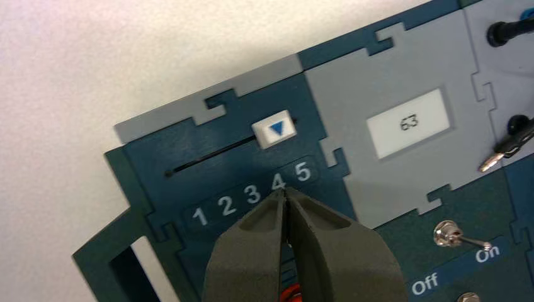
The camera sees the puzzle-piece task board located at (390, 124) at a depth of 0.154 m.
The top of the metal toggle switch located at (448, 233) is 0.107 m above the table.
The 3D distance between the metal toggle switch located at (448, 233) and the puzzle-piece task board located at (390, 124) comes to 0.077 m.
